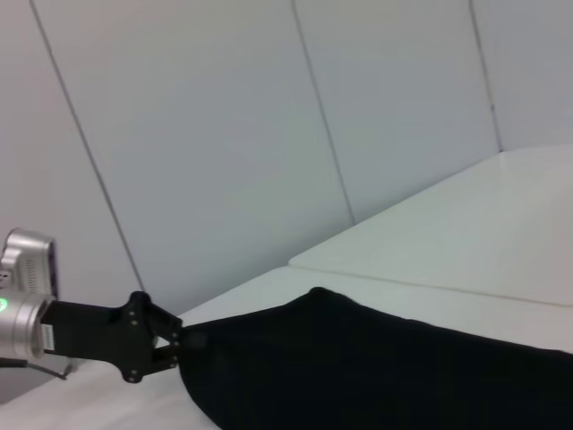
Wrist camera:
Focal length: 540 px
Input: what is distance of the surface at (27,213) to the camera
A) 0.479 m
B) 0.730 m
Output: B) 0.730 m
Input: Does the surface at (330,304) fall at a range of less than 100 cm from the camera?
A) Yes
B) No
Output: A) Yes
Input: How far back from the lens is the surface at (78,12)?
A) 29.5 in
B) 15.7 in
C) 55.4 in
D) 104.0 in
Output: A) 29.5 in
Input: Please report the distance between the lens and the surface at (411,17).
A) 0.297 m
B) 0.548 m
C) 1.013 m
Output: C) 1.013 m
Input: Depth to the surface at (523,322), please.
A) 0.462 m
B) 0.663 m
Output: A) 0.462 m
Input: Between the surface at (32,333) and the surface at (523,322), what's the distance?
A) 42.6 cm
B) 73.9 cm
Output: A) 42.6 cm
